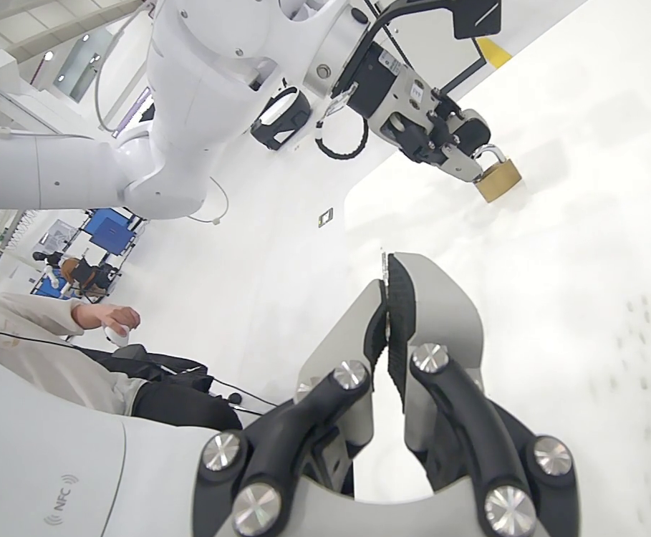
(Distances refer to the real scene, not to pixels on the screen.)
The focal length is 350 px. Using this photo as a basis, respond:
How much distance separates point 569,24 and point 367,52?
1.178 ft

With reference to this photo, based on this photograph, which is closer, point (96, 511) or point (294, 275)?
point (96, 511)

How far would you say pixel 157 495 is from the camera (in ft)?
1.085

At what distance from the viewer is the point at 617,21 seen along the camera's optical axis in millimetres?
350

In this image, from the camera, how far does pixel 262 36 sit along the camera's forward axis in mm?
258

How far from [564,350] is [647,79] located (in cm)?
28.8

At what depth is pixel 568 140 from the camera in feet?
1.046

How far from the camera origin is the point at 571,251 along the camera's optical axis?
25.7 cm

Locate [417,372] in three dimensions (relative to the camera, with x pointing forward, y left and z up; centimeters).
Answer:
(8.1, -2.3, -2.5)

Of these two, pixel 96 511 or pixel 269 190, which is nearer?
pixel 96 511

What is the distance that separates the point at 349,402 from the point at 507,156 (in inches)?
15.58

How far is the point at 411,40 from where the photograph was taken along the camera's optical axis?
1791 mm

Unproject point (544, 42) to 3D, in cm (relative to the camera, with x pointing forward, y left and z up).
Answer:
(43.1, -30.3, 31.7)

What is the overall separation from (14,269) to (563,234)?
5.906 m

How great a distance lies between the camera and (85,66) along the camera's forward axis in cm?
492.1

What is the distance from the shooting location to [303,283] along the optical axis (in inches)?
77.33

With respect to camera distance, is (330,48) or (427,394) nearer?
(427,394)

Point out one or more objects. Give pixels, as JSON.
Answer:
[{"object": "key", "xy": [383, 262]}]
